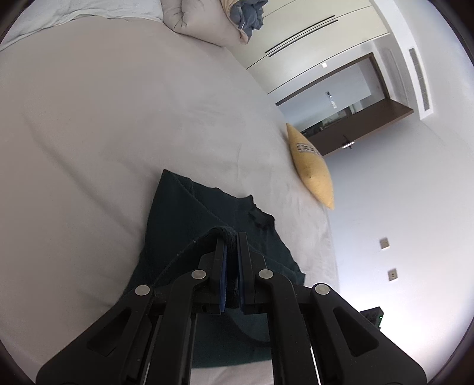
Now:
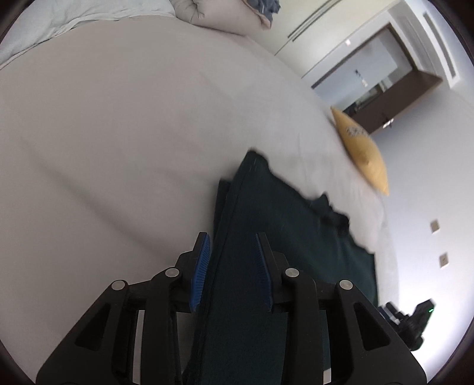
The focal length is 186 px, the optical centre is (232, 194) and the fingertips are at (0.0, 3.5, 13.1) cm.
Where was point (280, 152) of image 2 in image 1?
[216, 158]
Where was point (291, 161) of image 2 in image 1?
[224, 166]
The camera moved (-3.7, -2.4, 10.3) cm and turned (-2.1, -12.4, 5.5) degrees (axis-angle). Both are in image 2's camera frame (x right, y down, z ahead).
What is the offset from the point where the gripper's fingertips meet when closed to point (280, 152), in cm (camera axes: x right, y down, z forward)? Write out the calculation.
In image 1: (216, 158)
Lens distortion: too large to triangulate
Depth ≈ 31.9 cm
Right of the camera ≈ 8.7 cm
Down from the camera ≈ -7.4 cm
From the fingertips = (right, down, depth) - fingertips = (8.7, -7.4, 31.9) - (0.0, 3.5, 13.1) = (8.7, -10.9, 18.8) cm
Would the fingertips close on that exact spot? no
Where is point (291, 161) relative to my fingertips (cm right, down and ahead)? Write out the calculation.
In image 1: (224, 166)
Lens distortion: too large to triangulate
Depth ≈ 32.9 cm
Right of the camera ≈ 10.9 cm
Down from the camera ≈ -6.1 cm
From the fingertips = (right, down, depth) - fingertips = (10.9, -6.1, 32.9) - (0.0, 3.5, 13.1) = (10.9, -9.6, 19.8) cm
Would the fingertips close on that exact spot? no
